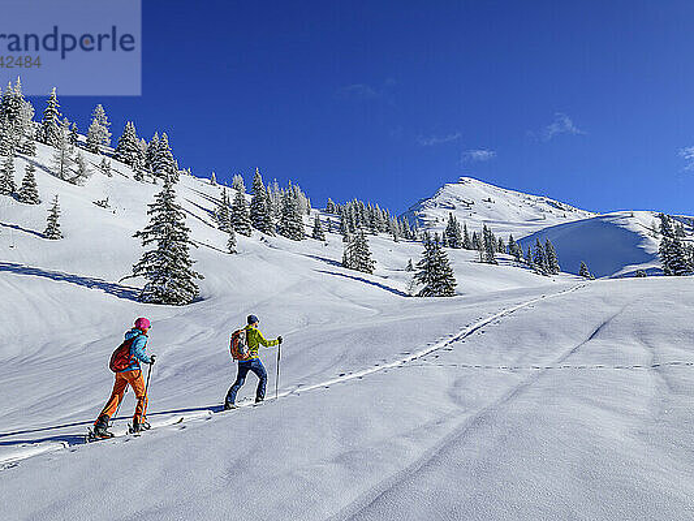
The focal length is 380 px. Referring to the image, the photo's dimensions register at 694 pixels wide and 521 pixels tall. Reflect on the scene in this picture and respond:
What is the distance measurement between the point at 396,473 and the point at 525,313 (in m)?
12.9

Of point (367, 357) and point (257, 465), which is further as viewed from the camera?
point (367, 357)

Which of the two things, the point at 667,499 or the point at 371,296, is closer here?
the point at 667,499

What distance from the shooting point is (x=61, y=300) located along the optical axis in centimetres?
2216

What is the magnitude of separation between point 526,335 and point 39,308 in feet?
79.9

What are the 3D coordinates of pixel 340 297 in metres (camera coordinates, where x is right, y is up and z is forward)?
(-0.51, -2.79, 28.51)

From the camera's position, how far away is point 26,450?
549cm

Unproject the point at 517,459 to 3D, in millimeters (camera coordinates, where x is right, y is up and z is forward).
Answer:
(1769, -2065, 4010)

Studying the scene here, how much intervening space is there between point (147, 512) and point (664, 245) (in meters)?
63.7

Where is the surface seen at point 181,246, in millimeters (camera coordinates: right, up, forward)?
(-11994, 975, 27250)

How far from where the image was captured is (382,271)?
70.6m

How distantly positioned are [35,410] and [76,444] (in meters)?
4.29

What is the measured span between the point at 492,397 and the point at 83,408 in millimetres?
8963

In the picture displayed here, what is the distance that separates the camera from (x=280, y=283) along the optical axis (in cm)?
3297

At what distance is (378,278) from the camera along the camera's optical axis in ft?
171

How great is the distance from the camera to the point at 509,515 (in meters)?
2.98

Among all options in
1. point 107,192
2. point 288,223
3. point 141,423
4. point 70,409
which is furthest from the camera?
point 288,223

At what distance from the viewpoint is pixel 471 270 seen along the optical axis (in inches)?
2595

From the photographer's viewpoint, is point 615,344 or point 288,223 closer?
point 615,344

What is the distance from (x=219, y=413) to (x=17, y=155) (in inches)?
2743

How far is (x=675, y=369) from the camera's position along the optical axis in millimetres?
7422

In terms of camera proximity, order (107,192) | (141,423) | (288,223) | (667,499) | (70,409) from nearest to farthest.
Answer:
1. (667,499)
2. (141,423)
3. (70,409)
4. (107,192)
5. (288,223)

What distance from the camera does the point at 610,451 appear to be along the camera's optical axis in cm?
410
